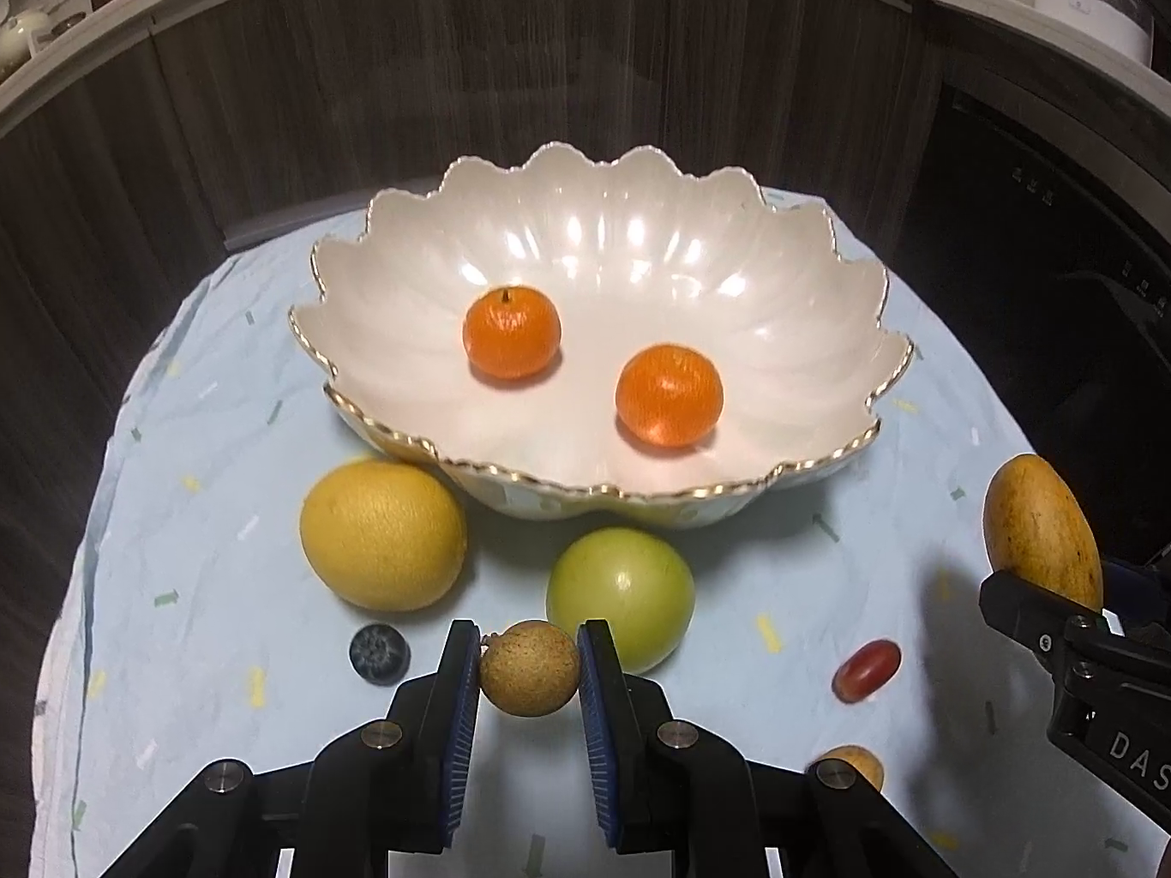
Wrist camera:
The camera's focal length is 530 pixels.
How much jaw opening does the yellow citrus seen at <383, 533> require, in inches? 2.4 inches
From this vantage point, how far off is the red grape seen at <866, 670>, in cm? Its depth is about 15.4 centimetres.
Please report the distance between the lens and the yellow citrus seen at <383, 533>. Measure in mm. Estimated at 159 millimetres.
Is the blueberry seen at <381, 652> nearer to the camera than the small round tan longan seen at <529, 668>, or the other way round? The small round tan longan is in front.
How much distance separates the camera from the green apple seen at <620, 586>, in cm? 15.0 centimetres or so.
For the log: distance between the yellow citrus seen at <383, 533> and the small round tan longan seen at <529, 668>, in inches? roughly 3.0 inches
